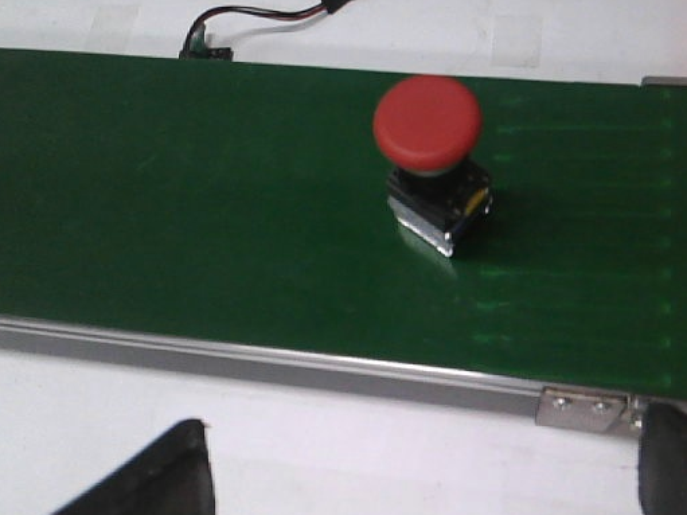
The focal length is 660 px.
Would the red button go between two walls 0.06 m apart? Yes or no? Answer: yes
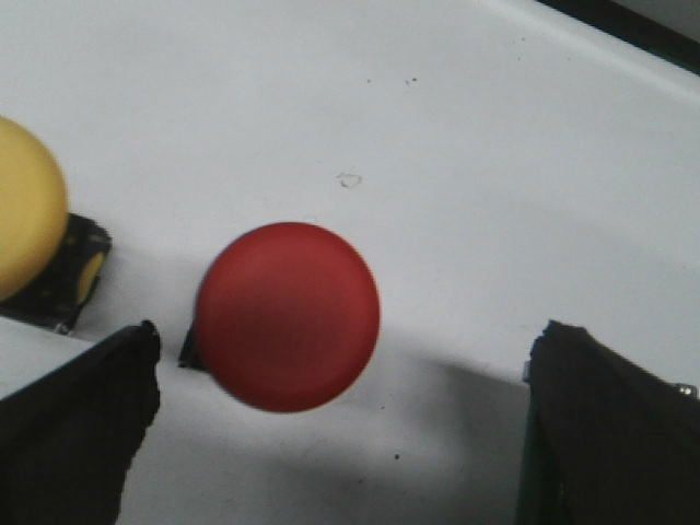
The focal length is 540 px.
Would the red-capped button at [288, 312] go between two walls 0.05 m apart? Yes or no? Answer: yes
